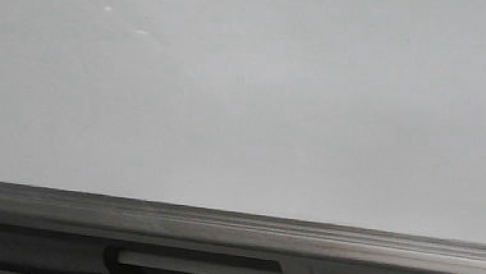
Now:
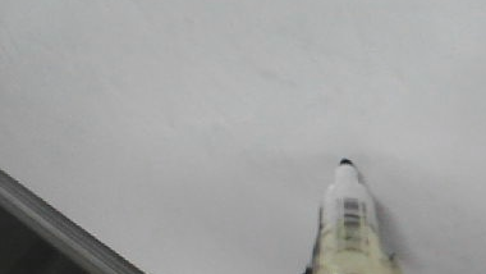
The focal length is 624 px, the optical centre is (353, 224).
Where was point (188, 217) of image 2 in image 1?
out of view
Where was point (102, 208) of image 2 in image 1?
out of view
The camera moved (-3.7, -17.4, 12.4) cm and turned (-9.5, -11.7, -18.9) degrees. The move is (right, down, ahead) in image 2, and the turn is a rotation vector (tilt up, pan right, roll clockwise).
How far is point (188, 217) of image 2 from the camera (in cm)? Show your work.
In image 1: out of view, so can't triangulate
Depth: about 23.8 cm
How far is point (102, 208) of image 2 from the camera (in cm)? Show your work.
In image 1: out of view, so can't triangulate
Depth: about 26.7 cm
